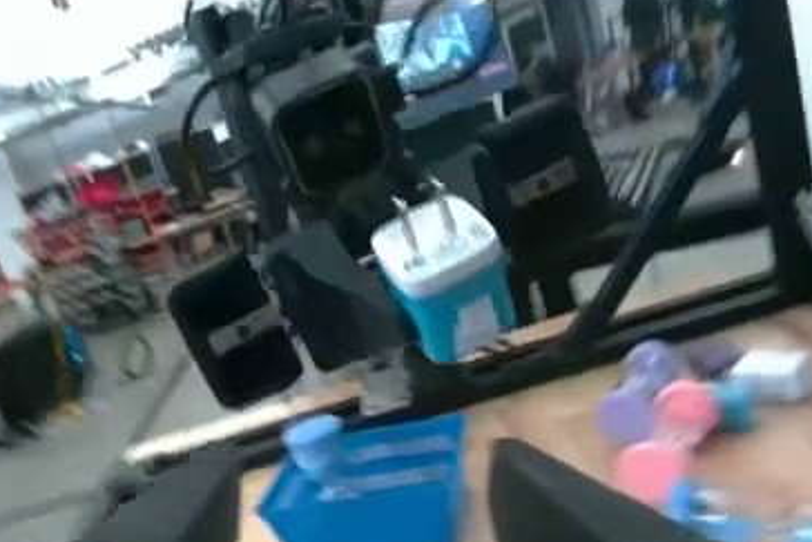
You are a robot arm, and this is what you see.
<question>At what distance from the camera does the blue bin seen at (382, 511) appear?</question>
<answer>Close to 52 centimetres.</answer>
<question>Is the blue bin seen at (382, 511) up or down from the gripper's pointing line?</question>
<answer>Shift down.</answer>
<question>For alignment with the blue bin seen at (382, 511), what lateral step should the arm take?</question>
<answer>Looks like 5 centimetres right.</answer>
